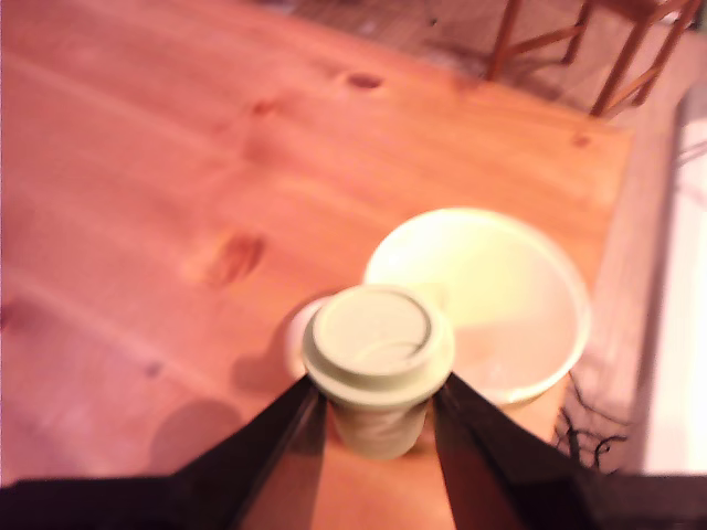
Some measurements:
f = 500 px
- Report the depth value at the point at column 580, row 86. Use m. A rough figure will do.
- It's 1.72 metres away.
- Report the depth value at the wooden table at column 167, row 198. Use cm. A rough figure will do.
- Depth: 33 centimetres.
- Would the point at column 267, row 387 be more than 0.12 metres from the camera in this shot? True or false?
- True.
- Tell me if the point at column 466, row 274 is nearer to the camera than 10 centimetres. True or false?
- False.
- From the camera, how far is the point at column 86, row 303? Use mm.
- I'd estimate 273 millimetres.
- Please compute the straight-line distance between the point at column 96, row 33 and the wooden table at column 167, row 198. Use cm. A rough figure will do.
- 23 centimetres or so.
